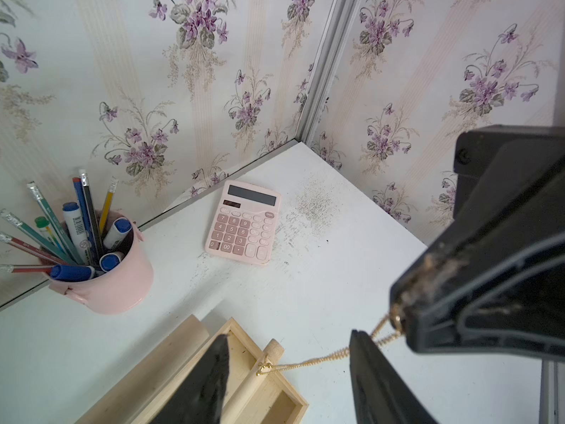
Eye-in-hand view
How far forward of the tool tip is the pink calculator, along the tool axis? A rough figure will do. Use a full sentence.
The pink calculator lies ahead of the gripper tips, along the gripper axis, by 32 centimeters.
Horizontal alignment with the pink cup requires moving which way, left or right? Use a full sentence.
To line up with the pink cup, the gripper must shift left.
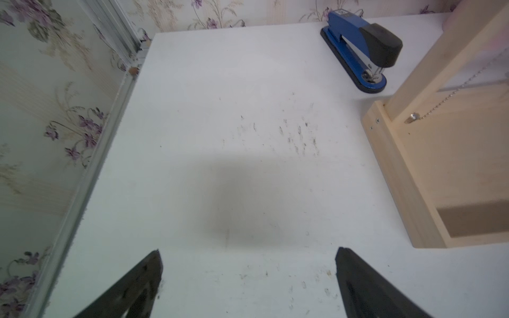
How far forward of the tool tip is the blue stapler, along the tool axis? A rough figure will do. Use a full sentence.
The blue stapler lies ahead of the gripper tips, along the gripper axis, by 22 centimeters.
Horizontal alignment with the blue stapler requires moving which way, left or right? Use a full sentence.
To line up with the blue stapler, the gripper must shift right.
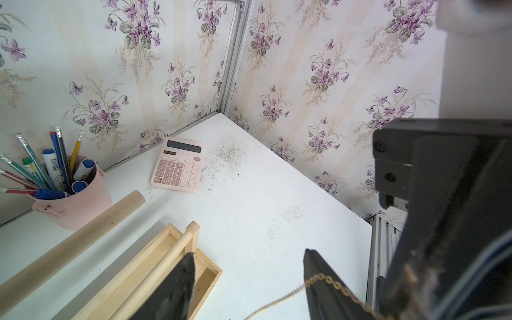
How far forward of the tool tip is the pink pen cup, along the tool axis? A rough figure will do. Use a full sentence.
The pink pen cup lies ahead of the gripper tips, along the gripper axis, by 18 centimeters.
Horizontal alignment with the pink pen cup requires moving which way, left or right? Use a full sentence.
To line up with the pink pen cup, the gripper must shift left.
